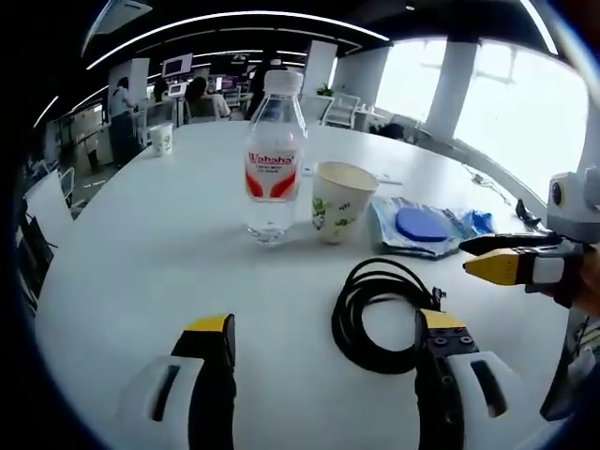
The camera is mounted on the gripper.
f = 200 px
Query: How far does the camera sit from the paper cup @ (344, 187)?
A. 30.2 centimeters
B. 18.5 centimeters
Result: B. 18.5 centimeters
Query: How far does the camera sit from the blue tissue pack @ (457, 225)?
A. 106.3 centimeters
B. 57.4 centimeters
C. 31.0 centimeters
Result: C. 31.0 centimeters
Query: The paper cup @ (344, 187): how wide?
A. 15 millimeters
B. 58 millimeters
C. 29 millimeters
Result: B. 58 millimeters
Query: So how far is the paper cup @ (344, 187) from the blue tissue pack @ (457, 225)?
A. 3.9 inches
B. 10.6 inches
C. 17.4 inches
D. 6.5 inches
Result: B. 10.6 inches
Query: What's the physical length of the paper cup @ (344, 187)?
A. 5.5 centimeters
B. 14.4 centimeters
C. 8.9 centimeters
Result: C. 8.9 centimeters
